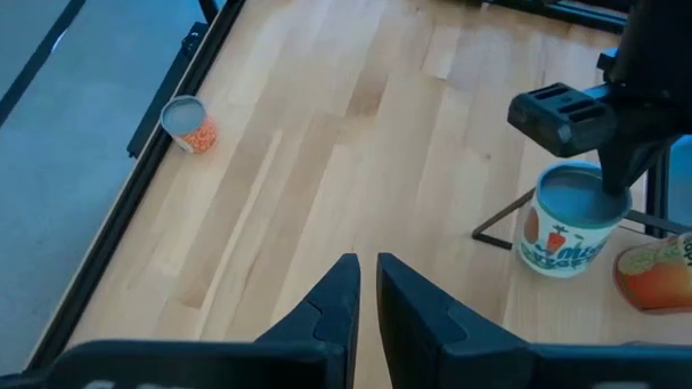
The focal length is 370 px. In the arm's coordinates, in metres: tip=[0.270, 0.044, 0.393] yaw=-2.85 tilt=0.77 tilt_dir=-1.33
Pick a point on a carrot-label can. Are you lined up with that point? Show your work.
Carrot-label can: pixel (652, 267)
Where the gripper would land if lowered vertically: (324, 349)
Error right in the picture ≈ 0.282 m
Error up in the picture ≈ 0.056 m
Picture right, in the arm's axes = (cos(yaw), sin(yaw)) = (cos(-2.85), sin(-2.85)) = (-0.958, -0.287)
Picture up, in the arm's axes = (-sin(yaw), cos(yaw)) = (0.287, -0.958)
Move = error right × picture right + error up × picture up = 0.282 × (-0.958, -0.287) + 0.056 × (0.287, -0.958) = (-0.254, -0.135) m
Goal = tip + move = (0.270, 0.044) + (-0.254, -0.135) = (0.016, -0.091) m
Distance to move = √((-0.254)² + (-0.135)²) = 0.288 m
Lined up (within 0.02 m)? 0.288 ≥ 0.02, so no
